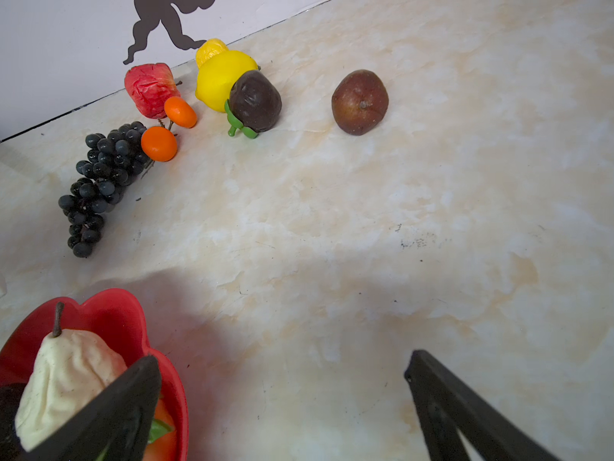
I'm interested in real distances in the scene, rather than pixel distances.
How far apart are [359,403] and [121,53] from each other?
66.3cm

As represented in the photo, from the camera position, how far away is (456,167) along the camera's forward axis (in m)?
0.23

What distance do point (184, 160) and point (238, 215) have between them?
0.13m

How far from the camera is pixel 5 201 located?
419mm

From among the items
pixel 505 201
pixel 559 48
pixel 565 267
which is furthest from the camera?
pixel 559 48

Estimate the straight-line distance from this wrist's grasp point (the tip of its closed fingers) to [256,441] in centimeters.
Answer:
12.1

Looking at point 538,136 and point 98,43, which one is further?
point 98,43

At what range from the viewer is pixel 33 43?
0.44 meters

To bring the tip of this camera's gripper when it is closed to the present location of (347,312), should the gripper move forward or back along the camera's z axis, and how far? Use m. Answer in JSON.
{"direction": "forward", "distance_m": 0.103}

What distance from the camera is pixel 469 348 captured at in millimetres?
173

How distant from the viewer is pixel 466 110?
0.820ft

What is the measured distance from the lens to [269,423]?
0.18 meters

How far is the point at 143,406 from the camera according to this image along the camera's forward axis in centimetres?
8.3

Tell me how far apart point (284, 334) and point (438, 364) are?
134mm

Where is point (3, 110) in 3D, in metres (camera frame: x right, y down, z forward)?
(-0.708, -0.259, 0.527)

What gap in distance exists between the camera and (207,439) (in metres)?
0.18

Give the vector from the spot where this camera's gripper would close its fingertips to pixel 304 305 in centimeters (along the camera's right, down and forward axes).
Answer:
(0.5, 0.8, 11.2)

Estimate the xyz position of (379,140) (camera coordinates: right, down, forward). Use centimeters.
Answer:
(7.0, -8.4, 26.1)

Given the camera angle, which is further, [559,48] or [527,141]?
[559,48]

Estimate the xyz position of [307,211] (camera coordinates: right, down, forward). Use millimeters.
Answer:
(0, -17, 246)

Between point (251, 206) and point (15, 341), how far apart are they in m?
0.24

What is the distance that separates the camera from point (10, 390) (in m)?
0.18

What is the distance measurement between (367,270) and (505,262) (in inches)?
3.54

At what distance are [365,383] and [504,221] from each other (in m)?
0.15

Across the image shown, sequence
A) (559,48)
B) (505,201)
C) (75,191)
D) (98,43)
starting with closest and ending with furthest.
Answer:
1. (505,201)
2. (559,48)
3. (75,191)
4. (98,43)

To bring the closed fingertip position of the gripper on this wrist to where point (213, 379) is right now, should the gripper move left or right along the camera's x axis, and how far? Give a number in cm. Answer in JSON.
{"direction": "left", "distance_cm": 6.7}

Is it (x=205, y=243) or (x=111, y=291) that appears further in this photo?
(x=205, y=243)
